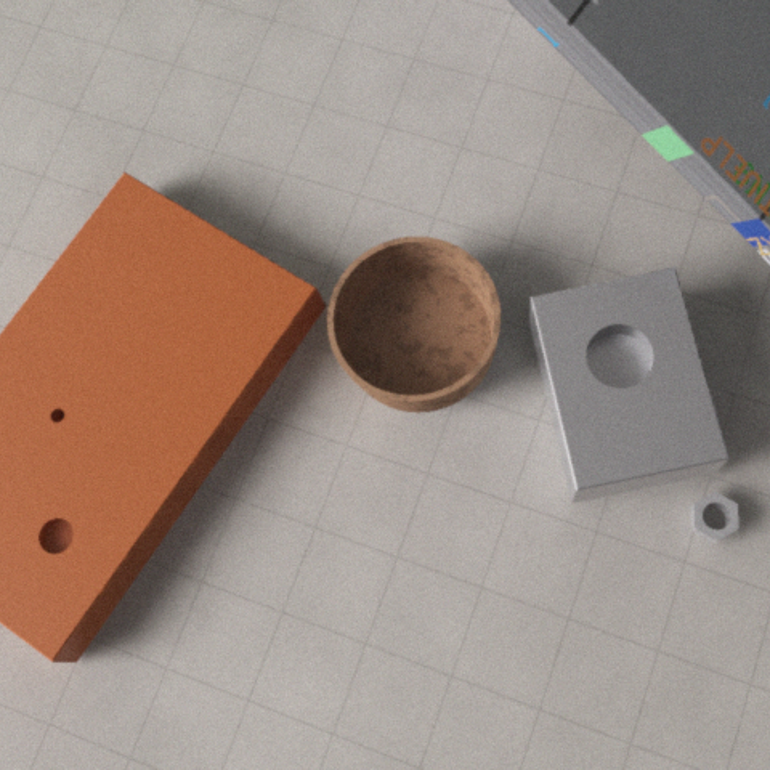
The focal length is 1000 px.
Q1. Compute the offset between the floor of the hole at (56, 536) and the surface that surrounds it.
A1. around 0.004 m

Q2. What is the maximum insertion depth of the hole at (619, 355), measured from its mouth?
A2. around 0.009 m

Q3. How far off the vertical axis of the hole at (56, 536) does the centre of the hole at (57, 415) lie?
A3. around 0.038 m

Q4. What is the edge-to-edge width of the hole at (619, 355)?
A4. around 0.020 m

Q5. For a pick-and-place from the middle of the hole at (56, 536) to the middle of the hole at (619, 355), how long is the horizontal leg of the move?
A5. around 0.177 m

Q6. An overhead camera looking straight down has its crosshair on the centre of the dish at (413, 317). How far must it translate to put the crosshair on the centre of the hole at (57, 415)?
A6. around 0.115 m

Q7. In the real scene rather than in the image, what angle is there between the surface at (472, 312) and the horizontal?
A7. around 0°

